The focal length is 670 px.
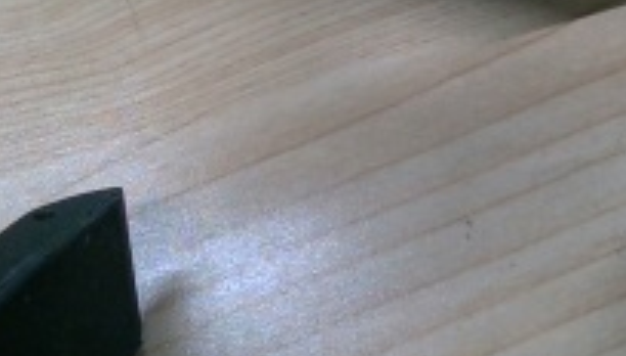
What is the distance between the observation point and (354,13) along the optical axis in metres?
0.126

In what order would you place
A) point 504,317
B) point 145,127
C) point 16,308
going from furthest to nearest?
1. point 145,127
2. point 504,317
3. point 16,308

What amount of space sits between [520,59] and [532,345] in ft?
0.171

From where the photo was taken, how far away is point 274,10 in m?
0.128

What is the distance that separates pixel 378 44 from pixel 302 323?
0.175ft

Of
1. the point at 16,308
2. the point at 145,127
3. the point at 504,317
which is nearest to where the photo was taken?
the point at 16,308

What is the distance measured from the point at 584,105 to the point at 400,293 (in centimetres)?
4.7

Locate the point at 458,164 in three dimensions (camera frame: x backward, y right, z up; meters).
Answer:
(-0.110, 0.025, 0.002)

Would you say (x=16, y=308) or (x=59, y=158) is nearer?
(x=16, y=308)

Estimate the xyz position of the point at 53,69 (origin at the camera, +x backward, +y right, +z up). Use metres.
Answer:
(-0.126, -0.047, 0.020)

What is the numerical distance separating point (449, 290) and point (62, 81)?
7.8 cm

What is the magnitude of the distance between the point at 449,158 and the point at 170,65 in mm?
53

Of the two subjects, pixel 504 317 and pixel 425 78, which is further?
pixel 425 78

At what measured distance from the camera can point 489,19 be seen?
0.406 feet

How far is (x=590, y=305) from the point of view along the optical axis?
0.320 ft

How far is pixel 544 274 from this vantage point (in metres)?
0.100

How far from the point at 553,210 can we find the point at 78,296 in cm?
7.2

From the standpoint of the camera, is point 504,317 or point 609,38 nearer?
point 504,317

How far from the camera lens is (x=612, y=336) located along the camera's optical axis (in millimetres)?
95

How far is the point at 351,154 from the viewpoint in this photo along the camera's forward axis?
0.370 ft

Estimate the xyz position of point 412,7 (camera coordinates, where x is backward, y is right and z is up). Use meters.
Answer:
(-0.126, 0.019, 0.033)

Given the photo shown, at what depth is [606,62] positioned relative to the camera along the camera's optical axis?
11.7cm

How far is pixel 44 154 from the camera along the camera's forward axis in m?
0.117
